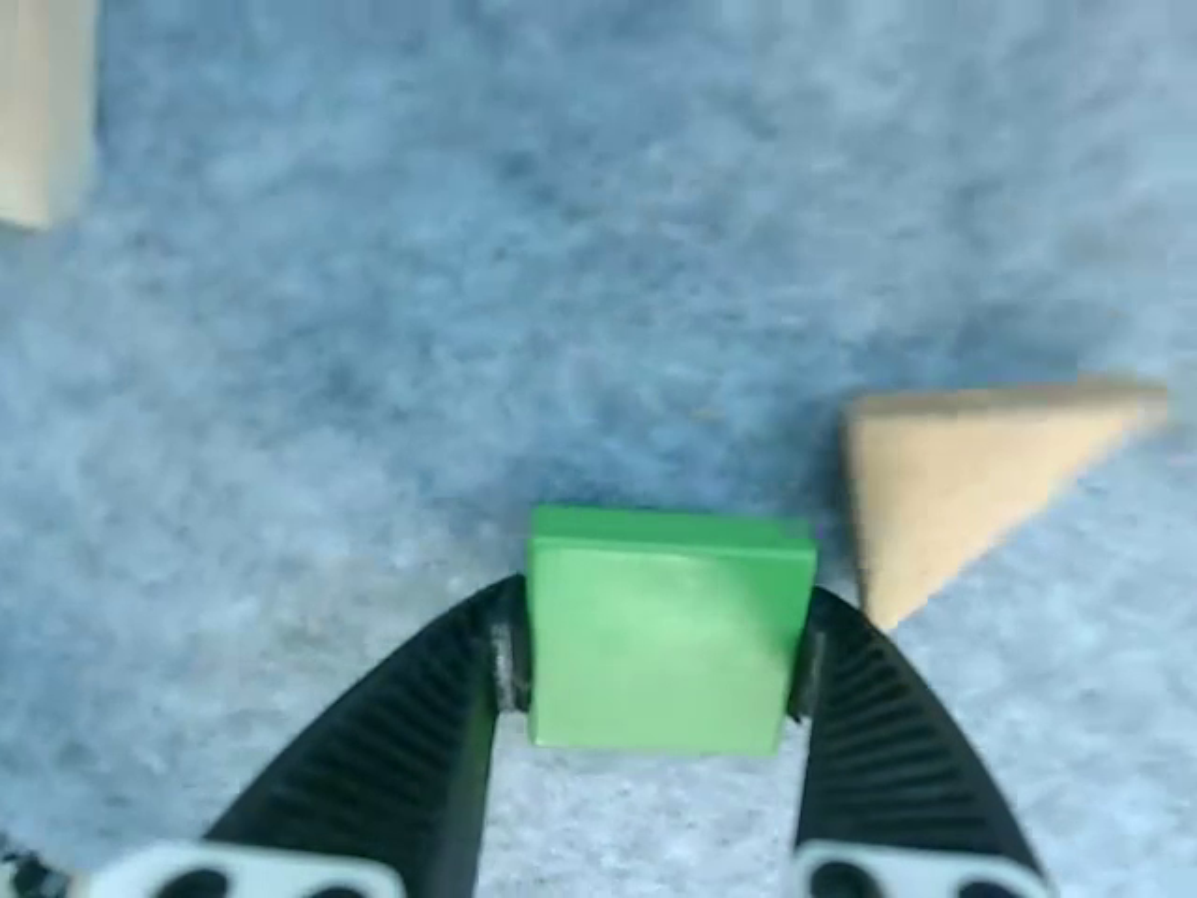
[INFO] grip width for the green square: 3.5 cm
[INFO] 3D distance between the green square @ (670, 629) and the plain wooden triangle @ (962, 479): 4.2 cm
